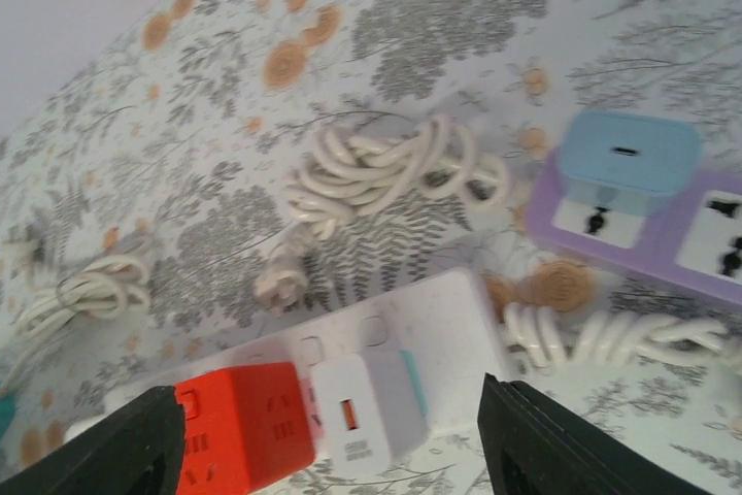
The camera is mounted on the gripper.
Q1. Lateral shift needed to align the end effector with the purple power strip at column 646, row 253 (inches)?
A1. right by 5

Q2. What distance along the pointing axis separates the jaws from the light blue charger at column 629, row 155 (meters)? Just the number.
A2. 0.09

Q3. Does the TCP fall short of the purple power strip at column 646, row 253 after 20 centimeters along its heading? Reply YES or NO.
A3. NO

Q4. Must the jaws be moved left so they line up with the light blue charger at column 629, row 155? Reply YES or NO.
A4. NO

